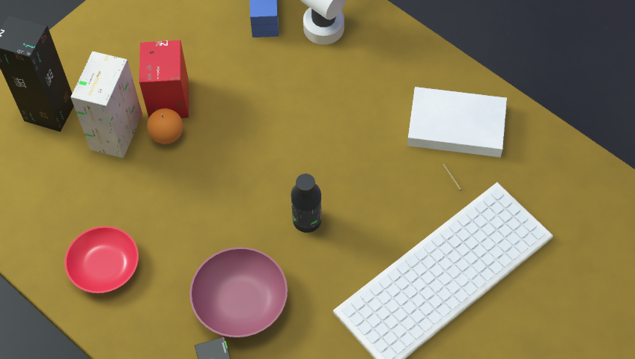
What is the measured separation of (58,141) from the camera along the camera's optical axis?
6.371ft

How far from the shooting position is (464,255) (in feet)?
5.944

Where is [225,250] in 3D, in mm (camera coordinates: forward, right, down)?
(1796, -146, 114)

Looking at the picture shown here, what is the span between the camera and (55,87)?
1.881 meters

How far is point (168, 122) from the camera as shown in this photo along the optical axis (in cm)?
189.4

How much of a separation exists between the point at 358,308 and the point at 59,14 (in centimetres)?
142.7

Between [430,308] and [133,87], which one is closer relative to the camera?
[430,308]

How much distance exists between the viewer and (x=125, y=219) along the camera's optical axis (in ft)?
6.125

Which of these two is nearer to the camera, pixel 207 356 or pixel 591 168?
pixel 207 356

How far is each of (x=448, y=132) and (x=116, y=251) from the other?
587mm

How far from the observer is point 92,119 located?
1.832 metres

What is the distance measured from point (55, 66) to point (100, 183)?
209 mm

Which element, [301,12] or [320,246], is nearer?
[320,246]

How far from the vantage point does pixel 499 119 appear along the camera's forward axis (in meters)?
1.919

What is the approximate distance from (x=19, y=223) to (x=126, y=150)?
0.704 ft

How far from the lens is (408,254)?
181.4 centimetres

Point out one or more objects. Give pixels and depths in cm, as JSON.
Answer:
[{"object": "bowl", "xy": [238, 292], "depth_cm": 179.7}, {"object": "keyboard", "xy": [442, 275], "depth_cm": 179.2}]

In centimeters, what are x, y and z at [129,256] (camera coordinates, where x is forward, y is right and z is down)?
(182.3, -30.3, 12.5)
